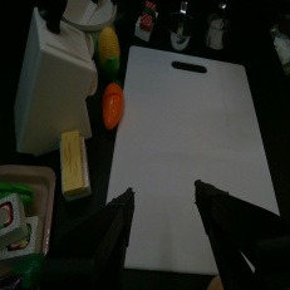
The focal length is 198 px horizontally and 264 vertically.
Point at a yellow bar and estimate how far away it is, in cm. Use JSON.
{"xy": [75, 163], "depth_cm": 29.4}
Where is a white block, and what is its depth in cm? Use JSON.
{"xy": [57, 69], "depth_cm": 24.5}
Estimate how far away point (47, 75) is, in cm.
24.5
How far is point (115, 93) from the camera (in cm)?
36.1
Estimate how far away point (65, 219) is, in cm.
29.6
